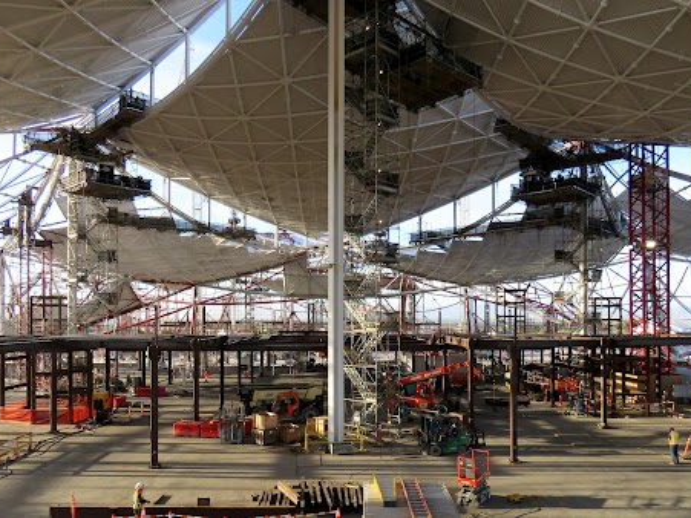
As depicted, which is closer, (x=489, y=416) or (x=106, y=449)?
(x=106, y=449)

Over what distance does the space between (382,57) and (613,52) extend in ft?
33.7

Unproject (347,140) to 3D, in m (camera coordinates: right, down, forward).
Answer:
(0.09, -6.09, 30.74)

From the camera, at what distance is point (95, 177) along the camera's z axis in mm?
40814

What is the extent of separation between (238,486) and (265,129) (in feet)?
79.7

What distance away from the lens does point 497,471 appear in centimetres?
2102

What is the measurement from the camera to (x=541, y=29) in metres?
25.7

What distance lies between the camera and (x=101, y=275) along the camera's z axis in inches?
1773

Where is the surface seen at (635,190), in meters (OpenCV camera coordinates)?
(22.00, -5.18, 44.95)

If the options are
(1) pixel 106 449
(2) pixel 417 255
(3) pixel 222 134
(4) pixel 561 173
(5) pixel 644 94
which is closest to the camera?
(1) pixel 106 449

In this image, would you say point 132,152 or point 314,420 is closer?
point 314,420

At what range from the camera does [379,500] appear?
15615 mm

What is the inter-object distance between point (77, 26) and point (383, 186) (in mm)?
15460

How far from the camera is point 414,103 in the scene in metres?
31.1

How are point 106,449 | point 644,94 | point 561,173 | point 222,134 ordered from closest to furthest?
point 106,449
point 644,94
point 222,134
point 561,173

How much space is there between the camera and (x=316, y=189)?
48.4 metres

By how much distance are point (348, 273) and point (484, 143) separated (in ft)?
70.1

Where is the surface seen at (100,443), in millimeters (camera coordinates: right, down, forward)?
(-10520, 7931, 26045)

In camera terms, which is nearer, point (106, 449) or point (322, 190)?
point (106, 449)

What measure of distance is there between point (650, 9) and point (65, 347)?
93.5ft

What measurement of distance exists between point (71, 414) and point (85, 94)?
18925 mm

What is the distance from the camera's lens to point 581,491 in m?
18.4

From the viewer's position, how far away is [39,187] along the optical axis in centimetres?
5283
